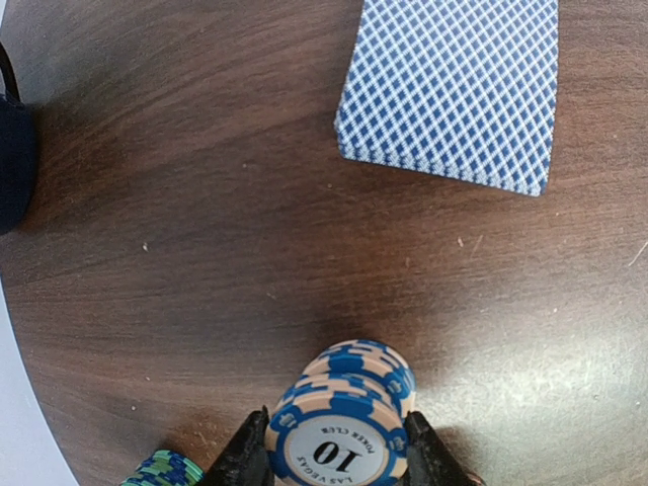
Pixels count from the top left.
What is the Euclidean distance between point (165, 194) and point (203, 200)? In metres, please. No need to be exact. They're about 0.02 metres apart.
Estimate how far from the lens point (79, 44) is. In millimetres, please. It's about 123 millimetres away.
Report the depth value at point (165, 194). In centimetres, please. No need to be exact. That's 12 centimetres.
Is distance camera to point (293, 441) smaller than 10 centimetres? yep
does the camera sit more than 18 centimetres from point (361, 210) nope
